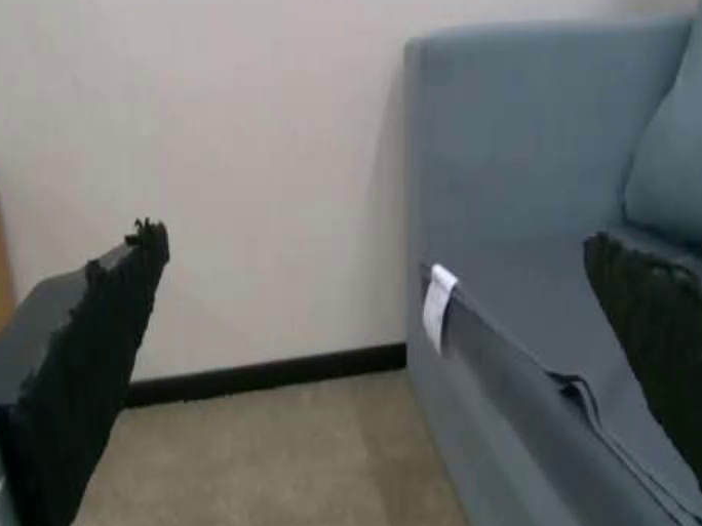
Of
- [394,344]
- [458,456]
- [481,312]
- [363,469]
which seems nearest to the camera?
[481,312]

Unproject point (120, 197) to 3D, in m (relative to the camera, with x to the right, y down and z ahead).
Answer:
(-0.470, -0.101, 0.993)

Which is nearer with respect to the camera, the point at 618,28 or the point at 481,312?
the point at 481,312

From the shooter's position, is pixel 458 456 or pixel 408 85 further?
pixel 408 85

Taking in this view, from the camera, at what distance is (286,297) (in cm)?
110.9

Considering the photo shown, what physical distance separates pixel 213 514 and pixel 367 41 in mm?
738

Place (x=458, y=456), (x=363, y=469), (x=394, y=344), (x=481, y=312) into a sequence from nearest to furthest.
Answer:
(x=481, y=312)
(x=458, y=456)
(x=363, y=469)
(x=394, y=344)

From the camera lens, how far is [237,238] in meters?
1.059

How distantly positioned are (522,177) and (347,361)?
0.493m

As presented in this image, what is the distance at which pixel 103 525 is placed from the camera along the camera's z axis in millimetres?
827

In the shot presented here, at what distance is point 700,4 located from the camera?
2.965ft

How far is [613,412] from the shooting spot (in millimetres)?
464

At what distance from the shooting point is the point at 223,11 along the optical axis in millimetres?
958

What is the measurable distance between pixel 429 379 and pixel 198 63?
64.3cm

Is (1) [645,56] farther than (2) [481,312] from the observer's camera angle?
Yes

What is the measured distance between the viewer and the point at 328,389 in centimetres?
113.8

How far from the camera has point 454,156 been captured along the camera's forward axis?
36.82 inches

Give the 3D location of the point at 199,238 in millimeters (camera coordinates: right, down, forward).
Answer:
(-322, -40, 1043)

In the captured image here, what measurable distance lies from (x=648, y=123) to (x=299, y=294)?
2.442 ft

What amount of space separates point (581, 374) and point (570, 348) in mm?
48

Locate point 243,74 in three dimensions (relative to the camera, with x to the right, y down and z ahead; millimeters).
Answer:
(-218, -286, 990)

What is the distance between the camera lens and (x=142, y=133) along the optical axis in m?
0.976

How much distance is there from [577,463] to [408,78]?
682mm
